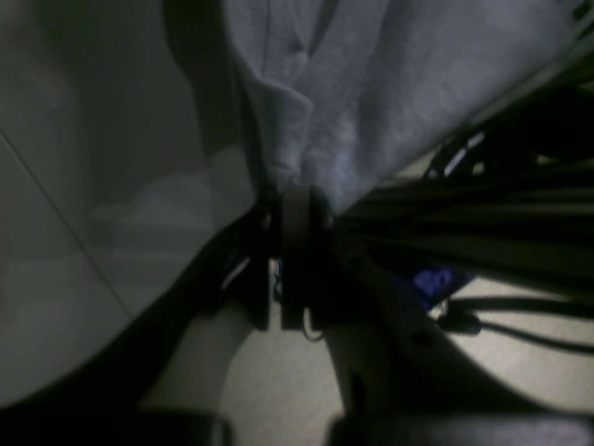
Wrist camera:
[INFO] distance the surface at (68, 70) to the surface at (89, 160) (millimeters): 44
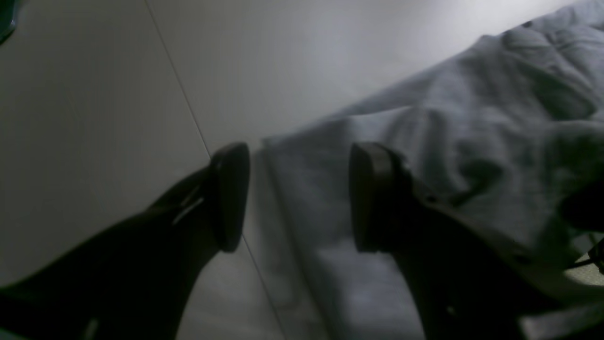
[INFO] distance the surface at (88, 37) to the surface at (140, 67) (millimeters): 86
